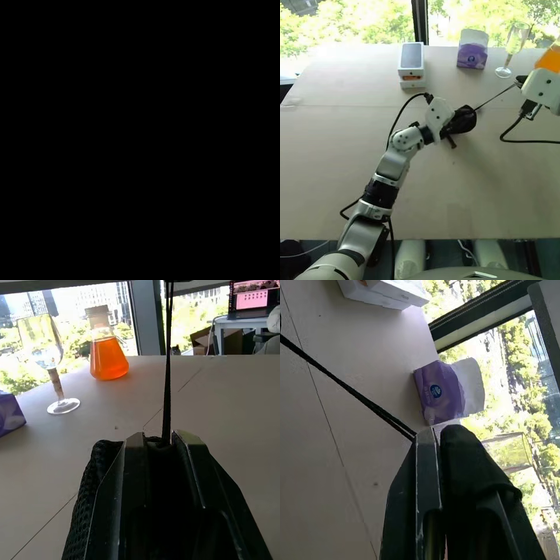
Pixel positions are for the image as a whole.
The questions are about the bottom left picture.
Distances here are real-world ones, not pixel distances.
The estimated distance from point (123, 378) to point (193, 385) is 188 mm.
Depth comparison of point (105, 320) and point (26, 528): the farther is point (105, 320).
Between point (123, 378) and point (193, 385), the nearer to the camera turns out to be point (193, 385).
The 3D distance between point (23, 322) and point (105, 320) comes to 196 mm.
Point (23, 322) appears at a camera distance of 364 mm.
